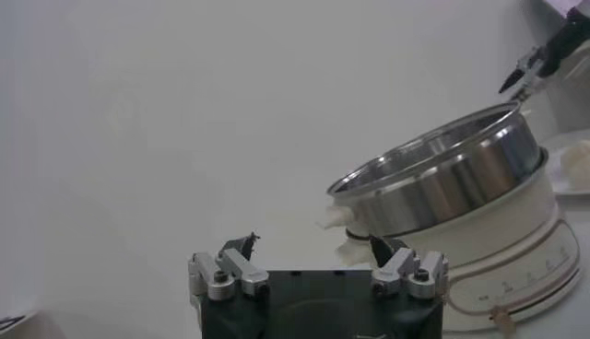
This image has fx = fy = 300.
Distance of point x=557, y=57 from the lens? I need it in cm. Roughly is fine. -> That's 56 cm.
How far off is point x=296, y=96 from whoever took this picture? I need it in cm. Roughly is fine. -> About 75 cm from the camera.
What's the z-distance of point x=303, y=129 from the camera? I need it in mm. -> I'd estimate 749 mm.
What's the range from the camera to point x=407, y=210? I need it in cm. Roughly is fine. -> I'd say 35 cm.
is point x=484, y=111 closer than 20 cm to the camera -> No
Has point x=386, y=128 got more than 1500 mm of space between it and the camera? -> No
